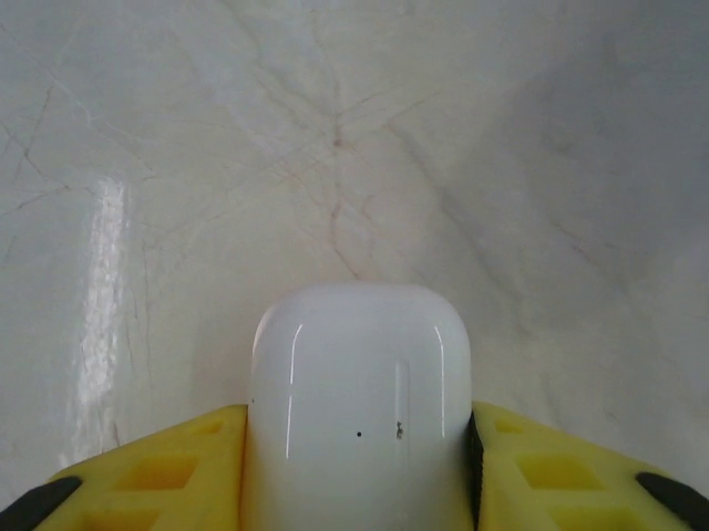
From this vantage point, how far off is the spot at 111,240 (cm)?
~11.5 centimetres.
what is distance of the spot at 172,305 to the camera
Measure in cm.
~11.3 centimetres.
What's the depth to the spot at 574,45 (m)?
~0.149 metres.
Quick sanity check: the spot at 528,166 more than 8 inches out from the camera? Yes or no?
No.
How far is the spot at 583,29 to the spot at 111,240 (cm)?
~16.8 centimetres.
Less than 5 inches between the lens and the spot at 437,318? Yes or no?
Yes.
